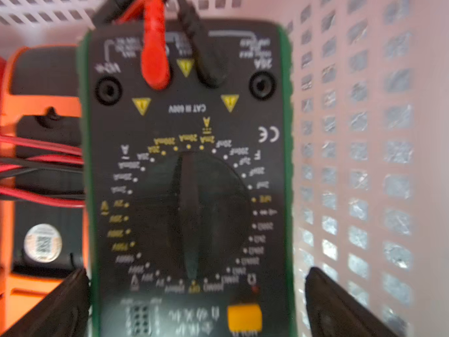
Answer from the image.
Query: If the arm was aimed at the orange-cased multimeter near (x=42, y=232) but stopped at the green multimeter near (x=188, y=149), on which side of its target did it miss, left or right?
Result: right
Query: If a photographer sorted just the orange-cased multimeter near (x=42, y=232) and the green multimeter near (x=188, y=149) into near and far layers, would the orange-cased multimeter near (x=42, y=232) go in the foreground or the background?
Result: the background
Query: Sweeping the orange-cased multimeter near (x=42, y=232) farther from the green multimeter near (x=188, y=149): fingers go on which side of the orange-cased multimeter near (x=42, y=232), right or left, in the camera view?
Result: right
